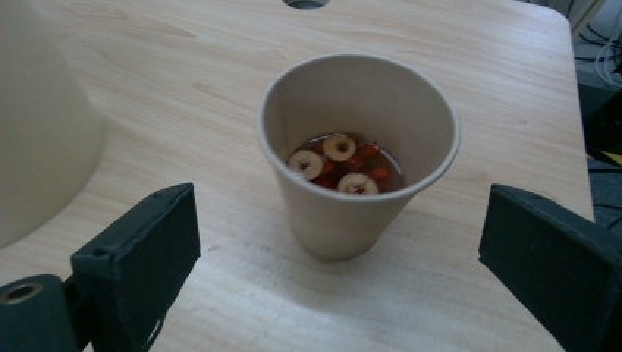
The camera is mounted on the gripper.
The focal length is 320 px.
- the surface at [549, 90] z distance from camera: 25.2cm
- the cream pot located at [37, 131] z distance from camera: 15.8cm
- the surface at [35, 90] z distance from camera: 15.5cm
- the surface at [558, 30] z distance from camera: 29.9cm
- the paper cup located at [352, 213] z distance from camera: 11.6cm
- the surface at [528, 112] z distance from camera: 23.8cm
